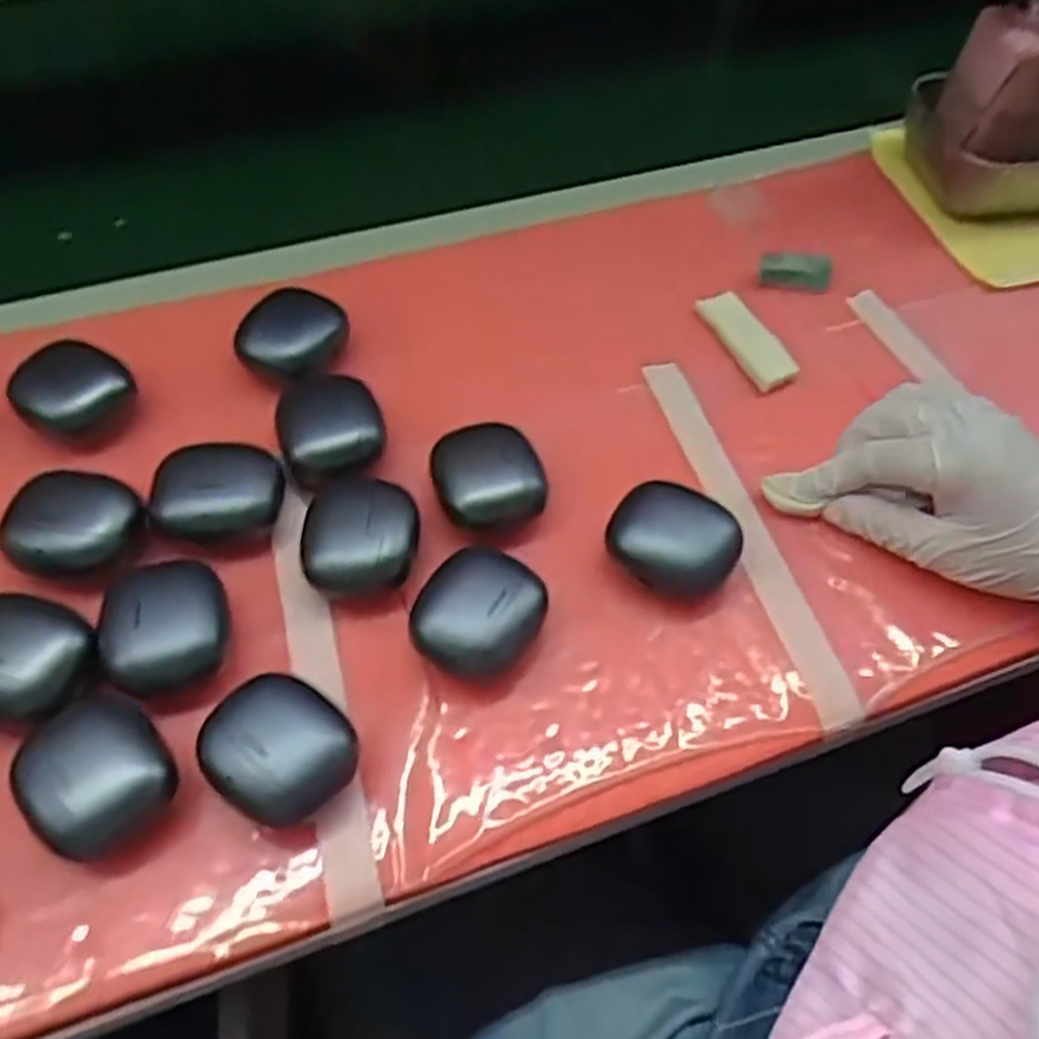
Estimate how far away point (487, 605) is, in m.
0.35
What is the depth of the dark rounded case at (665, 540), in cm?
39.2
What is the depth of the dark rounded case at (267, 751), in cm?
33.3
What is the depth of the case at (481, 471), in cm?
41.1
